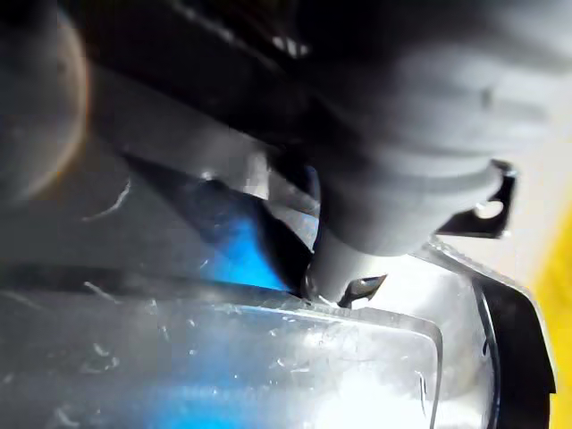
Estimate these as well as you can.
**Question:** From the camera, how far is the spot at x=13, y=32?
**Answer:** 114 millimeters

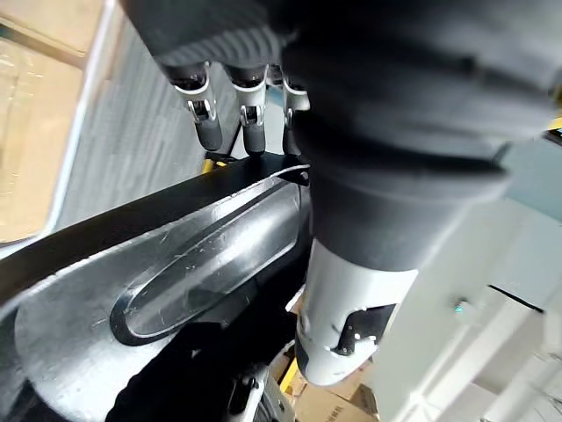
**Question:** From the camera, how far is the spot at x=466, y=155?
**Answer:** 63 millimeters

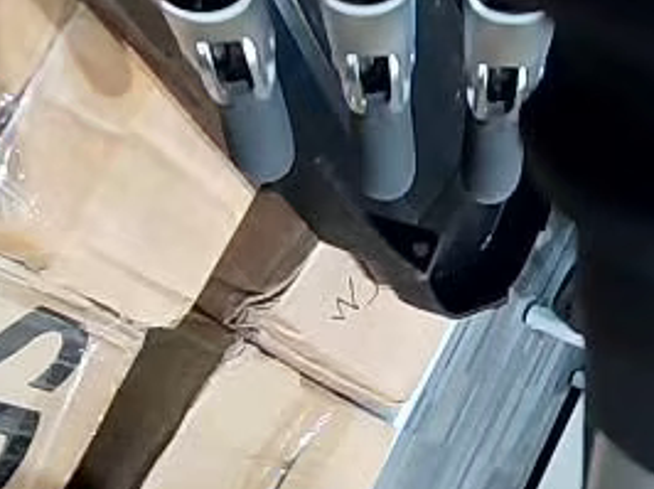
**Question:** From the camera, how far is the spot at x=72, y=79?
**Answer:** 227 millimeters

